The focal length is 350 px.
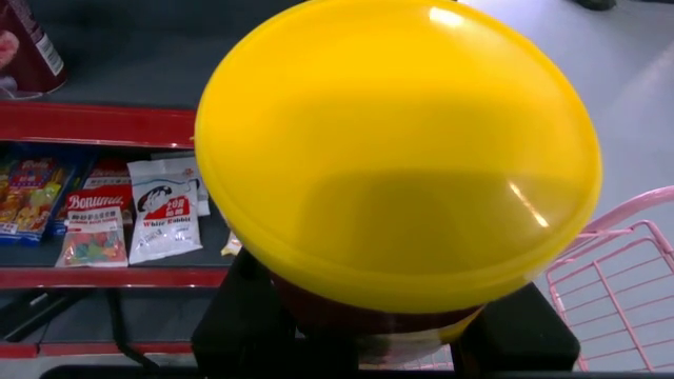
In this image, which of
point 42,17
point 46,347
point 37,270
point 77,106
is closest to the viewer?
point 77,106

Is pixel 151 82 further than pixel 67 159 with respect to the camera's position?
No

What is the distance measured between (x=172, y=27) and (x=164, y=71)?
0.102 meters

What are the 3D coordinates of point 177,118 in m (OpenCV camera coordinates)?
(-0.157, -0.075, 0.353)

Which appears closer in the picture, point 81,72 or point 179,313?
point 81,72

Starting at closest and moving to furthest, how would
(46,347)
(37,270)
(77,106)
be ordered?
(77,106) → (37,270) → (46,347)

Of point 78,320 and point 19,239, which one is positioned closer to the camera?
point 19,239

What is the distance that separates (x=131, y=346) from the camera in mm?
954

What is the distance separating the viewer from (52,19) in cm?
43.7

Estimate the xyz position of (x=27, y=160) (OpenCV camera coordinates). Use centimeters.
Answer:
(-65.1, -6.9, 75.1)

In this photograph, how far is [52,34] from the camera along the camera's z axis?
0.417m

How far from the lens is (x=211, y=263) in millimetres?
685

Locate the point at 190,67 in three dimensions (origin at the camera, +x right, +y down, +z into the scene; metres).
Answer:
(-0.162, -0.141, 0.396)

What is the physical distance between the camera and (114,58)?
0.396 m

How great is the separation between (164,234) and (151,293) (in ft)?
1.479

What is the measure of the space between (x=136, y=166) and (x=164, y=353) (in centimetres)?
56.8

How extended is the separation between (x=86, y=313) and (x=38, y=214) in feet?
1.440

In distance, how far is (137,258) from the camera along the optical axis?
67.6cm

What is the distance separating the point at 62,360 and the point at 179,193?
0.661 metres

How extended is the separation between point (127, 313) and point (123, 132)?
842 millimetres

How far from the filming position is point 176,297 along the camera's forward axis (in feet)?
3.366

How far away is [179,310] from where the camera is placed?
1009 millimetres

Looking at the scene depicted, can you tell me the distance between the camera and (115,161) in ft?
2.593
